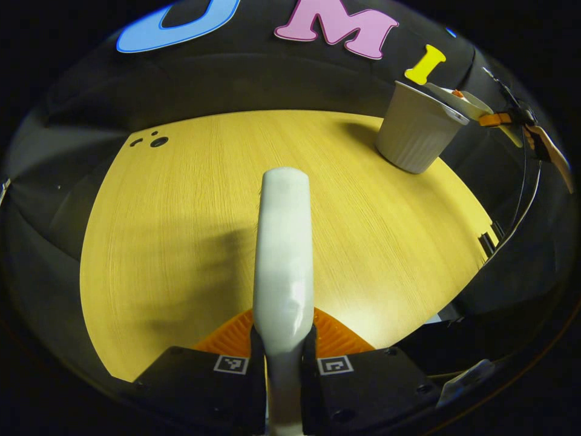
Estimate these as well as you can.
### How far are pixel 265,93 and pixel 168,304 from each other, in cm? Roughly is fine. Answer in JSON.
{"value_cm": 61}

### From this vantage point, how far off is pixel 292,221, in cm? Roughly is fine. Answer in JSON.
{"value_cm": 12}

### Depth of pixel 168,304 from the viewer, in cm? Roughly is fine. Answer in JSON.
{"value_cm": 19}

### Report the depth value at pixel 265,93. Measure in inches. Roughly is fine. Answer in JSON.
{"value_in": 18}

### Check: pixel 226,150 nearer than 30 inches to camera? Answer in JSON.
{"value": true}

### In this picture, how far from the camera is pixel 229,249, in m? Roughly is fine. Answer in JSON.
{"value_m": 0.25}

